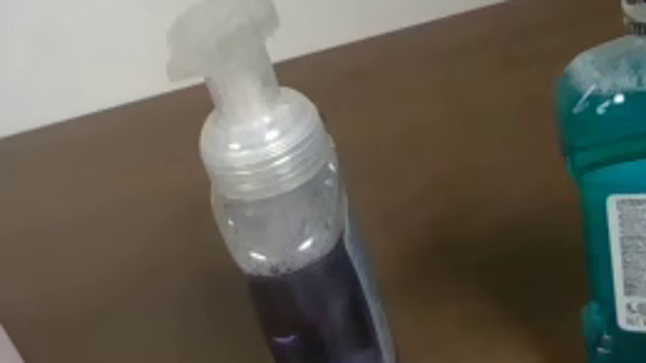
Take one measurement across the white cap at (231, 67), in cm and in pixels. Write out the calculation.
Real size ≈ 6.5 cm
Endpoints: (204, 0), (283, 191)
Apparent size = √((283 − 204)² + (191 − 0)²) = 207 px
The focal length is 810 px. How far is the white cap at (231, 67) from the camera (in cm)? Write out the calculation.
Depth = focal length × real size ÷ apparent size = 810 × 6.5 ÷ 207 = 25.4 cm
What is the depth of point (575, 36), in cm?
53.7
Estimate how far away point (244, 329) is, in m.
0.372
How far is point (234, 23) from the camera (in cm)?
24.6
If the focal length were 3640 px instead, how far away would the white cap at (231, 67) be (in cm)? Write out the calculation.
Depth = focal length × real size ÷ apparent size = 3640 × 6.5 ÷ 207 = 114.3 cm
